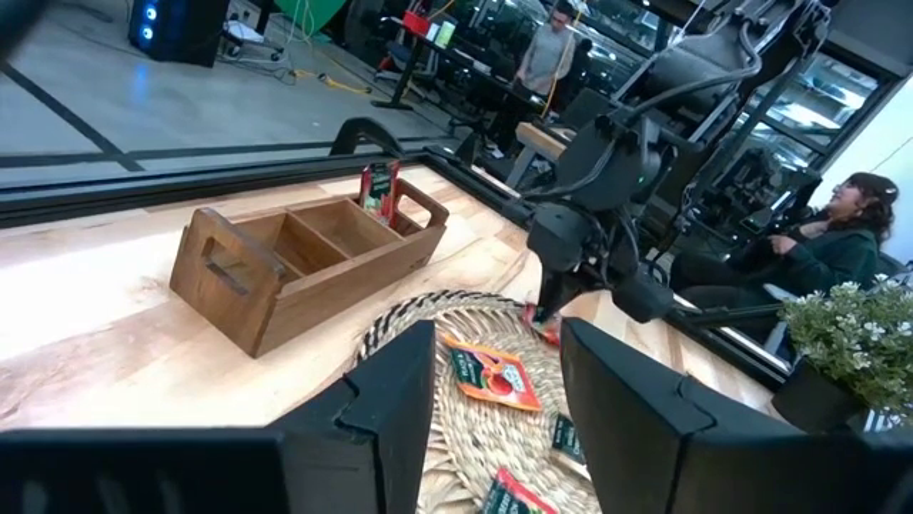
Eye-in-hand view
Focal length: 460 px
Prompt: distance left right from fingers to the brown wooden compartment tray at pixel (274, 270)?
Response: About 0.113m to the left.

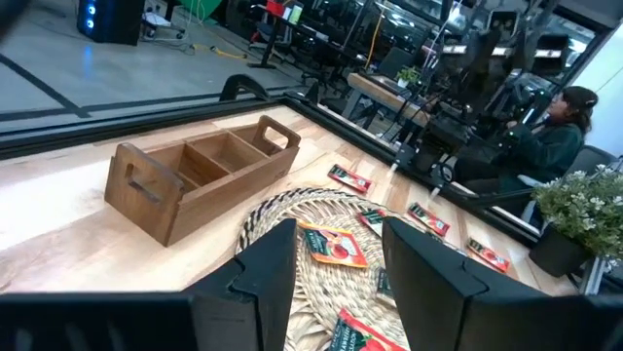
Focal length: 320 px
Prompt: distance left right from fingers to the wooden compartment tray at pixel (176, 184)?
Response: About 0.121m to the left.

